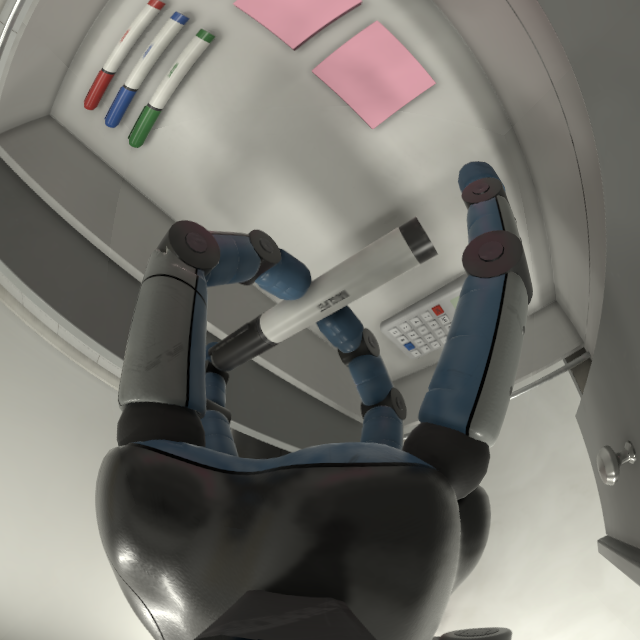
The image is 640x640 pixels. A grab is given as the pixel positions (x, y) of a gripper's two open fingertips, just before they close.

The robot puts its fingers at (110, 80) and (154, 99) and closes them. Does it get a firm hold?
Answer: No

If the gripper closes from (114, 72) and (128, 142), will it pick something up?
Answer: No

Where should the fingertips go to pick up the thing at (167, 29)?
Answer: [[133, 63], [156, 78]]

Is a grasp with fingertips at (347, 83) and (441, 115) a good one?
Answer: No

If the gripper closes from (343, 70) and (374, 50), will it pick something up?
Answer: No

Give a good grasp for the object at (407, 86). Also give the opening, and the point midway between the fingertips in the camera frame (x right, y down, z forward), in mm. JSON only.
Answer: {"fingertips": [[337, 40], [407, 110]], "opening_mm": 90, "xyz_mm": [46, -210, 163]}

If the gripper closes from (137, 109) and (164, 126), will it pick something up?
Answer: Yes

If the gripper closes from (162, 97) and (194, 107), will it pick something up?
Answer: No

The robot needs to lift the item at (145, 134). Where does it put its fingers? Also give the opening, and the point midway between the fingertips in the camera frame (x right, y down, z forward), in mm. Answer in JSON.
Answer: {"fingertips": [[157, 82], [182, 98]], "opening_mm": 37, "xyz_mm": [-142, -216, 164]}

